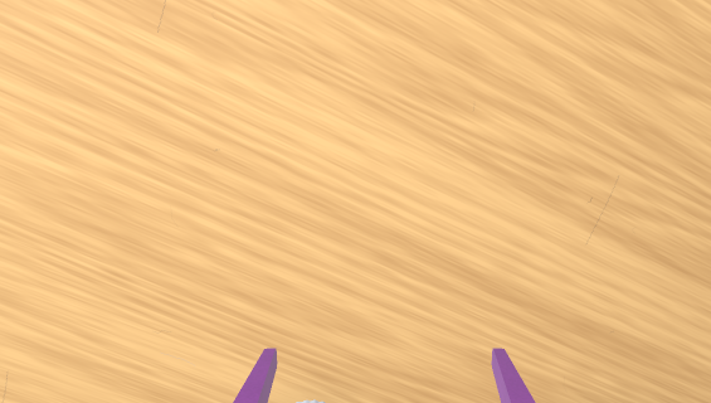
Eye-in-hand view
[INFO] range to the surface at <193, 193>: 0.21 metres.
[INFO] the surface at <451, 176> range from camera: 0.22 metres.
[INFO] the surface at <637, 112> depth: 0.21 metres.
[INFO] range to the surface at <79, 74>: 0.20 metres.
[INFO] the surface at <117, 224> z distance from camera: 0.22 metres.
